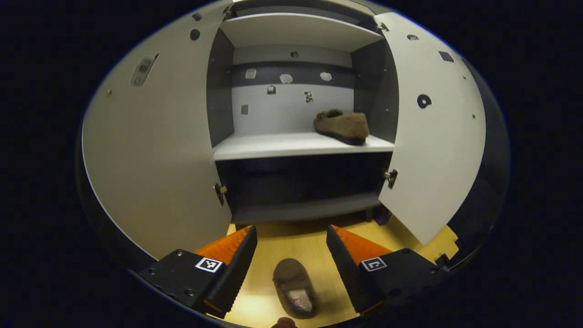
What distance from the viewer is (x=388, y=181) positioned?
0.317 meters

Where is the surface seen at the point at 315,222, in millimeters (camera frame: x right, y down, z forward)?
(81, 211, 453)

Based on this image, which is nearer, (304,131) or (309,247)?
(309,247)

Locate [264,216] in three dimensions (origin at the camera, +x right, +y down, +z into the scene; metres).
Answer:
(-0.064, 0.135, 0.324)

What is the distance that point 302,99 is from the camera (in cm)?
48.7

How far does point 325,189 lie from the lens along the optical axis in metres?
0.422

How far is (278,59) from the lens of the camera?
0.399m

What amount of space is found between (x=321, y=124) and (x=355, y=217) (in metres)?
0.379

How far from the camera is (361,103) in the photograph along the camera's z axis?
0.458m

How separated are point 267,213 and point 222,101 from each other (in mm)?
376

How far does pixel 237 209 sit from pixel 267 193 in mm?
101

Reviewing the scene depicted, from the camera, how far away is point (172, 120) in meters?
0.124

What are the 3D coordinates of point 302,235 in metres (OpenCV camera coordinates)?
(0.033, 0.239, 0.401)

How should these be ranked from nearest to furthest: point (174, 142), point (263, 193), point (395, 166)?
point (174, 142) → point (395, 166) → point (263, 193)

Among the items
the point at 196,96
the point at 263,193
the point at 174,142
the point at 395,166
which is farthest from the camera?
the point at 263,193

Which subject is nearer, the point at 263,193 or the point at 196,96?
the point at 196,96

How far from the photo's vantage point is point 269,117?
506 millimetres

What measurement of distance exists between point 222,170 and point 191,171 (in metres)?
0.133

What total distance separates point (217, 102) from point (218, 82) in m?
0.068

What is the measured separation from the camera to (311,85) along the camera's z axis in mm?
464

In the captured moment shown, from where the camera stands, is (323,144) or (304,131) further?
(304,131)

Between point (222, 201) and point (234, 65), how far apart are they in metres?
0.523

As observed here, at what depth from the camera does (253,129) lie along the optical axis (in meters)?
0.518
